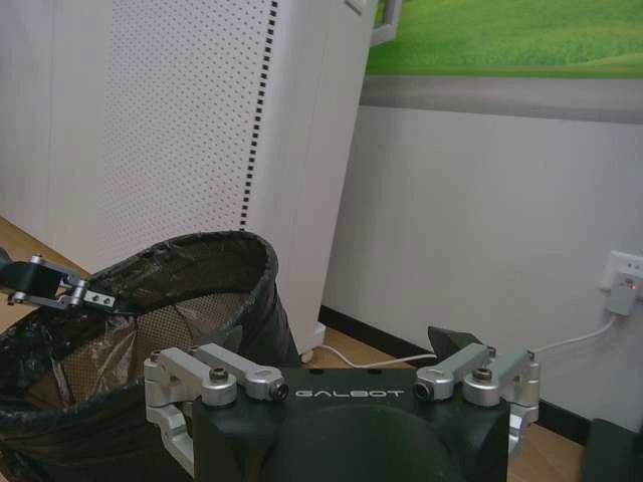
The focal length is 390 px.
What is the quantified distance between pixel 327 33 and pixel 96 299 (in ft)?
1.946

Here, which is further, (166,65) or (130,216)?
(130,216)

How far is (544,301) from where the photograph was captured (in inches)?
35.11

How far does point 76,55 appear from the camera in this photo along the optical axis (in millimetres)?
1094

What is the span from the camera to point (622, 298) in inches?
30.74

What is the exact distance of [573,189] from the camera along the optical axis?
2.776ft

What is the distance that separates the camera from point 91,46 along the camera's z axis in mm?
1039

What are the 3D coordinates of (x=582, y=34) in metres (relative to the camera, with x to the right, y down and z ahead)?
(0.561, -0.443, 0.822)

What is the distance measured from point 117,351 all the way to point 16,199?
4.649ft

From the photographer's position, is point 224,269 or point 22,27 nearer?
point 224,269

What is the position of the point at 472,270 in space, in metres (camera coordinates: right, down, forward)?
(0.392, 0.067, 0.982)

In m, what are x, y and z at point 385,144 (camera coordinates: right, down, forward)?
(0.193, -0.281, 1.102)

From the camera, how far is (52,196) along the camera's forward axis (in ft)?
4.115

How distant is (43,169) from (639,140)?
161.9cm

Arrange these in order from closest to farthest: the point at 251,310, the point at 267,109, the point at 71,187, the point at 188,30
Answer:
the point at 251,310 → the point at 267,109 → the point at 188,30 → the point at 71,187

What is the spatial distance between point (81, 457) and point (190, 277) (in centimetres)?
20.2

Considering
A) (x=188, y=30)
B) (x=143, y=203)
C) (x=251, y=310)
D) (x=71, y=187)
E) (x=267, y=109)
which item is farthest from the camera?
(x=71, y=187)

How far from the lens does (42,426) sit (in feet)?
0.752

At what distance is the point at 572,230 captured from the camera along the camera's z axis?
33.54 inches

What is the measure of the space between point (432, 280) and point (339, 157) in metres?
0.434

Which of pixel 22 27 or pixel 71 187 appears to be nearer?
pixel 71 187

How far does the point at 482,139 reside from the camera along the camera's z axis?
3.114 ft

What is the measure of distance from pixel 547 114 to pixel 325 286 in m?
0.754
